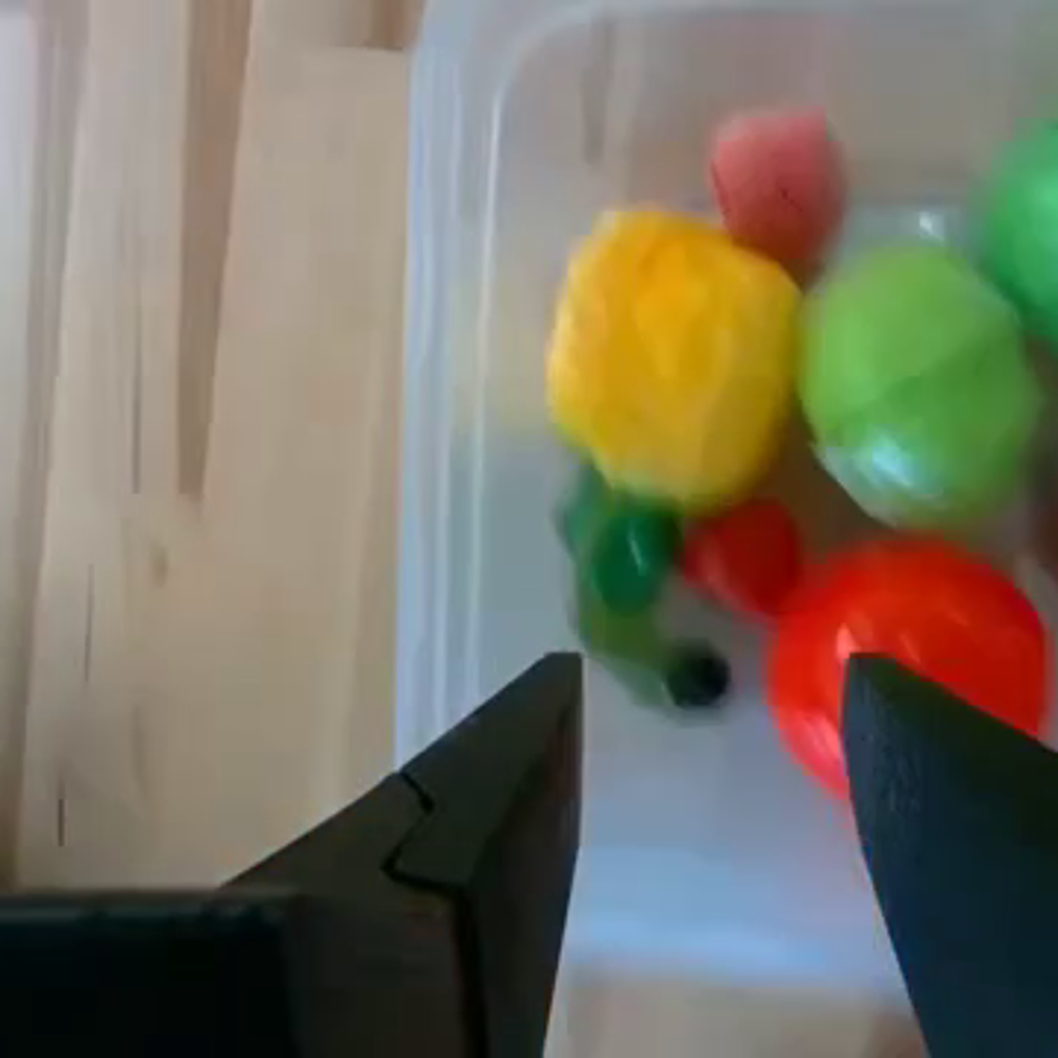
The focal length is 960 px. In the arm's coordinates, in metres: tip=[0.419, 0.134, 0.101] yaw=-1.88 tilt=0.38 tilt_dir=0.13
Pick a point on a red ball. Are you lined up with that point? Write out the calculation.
Red ball: pixel (777, 171)
Spot straight below the gripper: (770, 627)
Gap right in the picture ≈ 0.003 m
Gap up in the picture ≈ 0.092 m
Picture right, in the arm's axes = (cos(yaw), sin(yaw)) = (cos(-1.88), sin(-1.88)) = (-0.304, -0.953)
Picture up, in the arm's axes = (-sin(yaw), cos(yaw)) = (0.953, -0.304)
Move = gap right * picture right + gap up * picture up = 0.003 * (-0.304, -0.953) + 0.092 * (0.953, -0.304) = (0.087, -0.031) m
New position = tip + move = (0.419, 0.134) + (0.087, -0.031) = (0.506, 0.103) m
Length of the move = sqrt(0.087^2 + (-0.031)^2) = 0.092 m
Lined up (within 0.02 m)? 0.092 >= 0.02, so no
